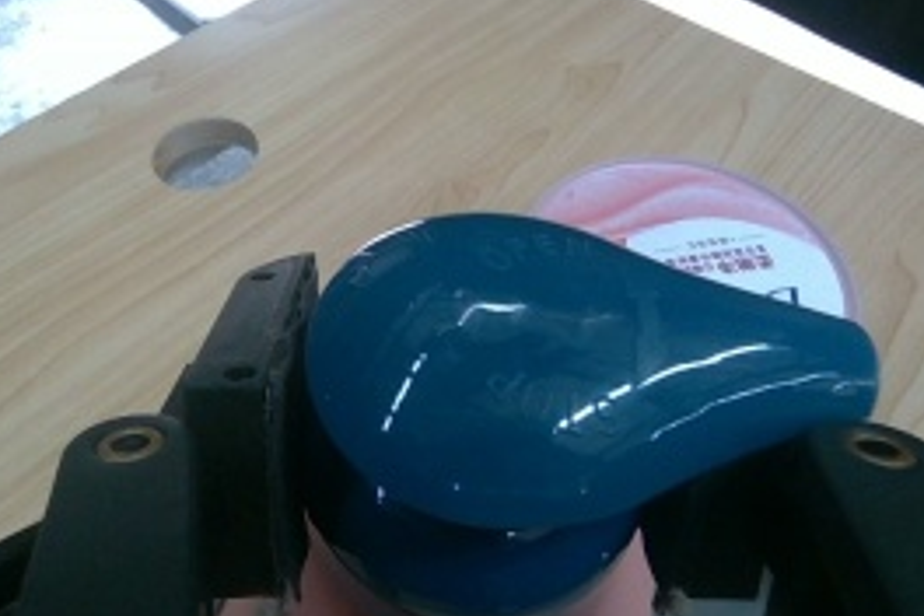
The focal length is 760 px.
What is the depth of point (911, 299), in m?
0.300
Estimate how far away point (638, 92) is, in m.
0.381
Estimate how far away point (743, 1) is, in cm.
121.8
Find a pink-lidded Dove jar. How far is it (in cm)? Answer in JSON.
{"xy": [691, 215], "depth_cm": 23.1}
